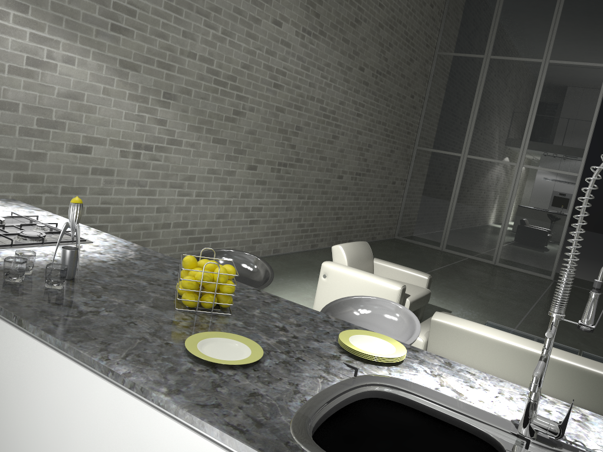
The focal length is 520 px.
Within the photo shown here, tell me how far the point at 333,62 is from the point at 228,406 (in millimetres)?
6962

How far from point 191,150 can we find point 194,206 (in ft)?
2.08

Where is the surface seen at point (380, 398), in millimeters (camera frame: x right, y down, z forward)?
(217, 471, 1428)

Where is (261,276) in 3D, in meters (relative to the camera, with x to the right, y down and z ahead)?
(-0.22, 0.28, 2.86)

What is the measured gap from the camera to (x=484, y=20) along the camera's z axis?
407 inches

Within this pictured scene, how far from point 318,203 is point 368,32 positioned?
9.22ft

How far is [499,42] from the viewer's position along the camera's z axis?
1021 cm

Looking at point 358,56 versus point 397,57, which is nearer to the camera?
point 358,56

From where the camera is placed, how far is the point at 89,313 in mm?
1531

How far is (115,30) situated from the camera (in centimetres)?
441

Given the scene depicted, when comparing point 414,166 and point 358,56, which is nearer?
point 358,56

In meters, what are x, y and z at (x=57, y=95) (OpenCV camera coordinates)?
(-1.92, -1.03, 4.12)

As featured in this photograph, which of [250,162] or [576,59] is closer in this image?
[250,162]

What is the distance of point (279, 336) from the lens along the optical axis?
1.64 meters

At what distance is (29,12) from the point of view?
3.78 metres

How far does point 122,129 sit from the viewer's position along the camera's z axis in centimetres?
472

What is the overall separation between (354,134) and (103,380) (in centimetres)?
774

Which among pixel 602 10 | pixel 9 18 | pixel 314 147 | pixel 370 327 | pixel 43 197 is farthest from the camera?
pixel 602 10

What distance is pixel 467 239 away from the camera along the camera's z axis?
10645 millimetres

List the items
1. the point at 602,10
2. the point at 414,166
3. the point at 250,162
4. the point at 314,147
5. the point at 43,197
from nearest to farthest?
the point at 43,197 < the point at 250,162 < the point at 314,147 < the point at 602,10 < the point at 414,166

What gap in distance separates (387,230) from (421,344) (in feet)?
25.5

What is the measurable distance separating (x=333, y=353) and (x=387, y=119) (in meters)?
8.53

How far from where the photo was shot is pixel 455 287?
7.59 m
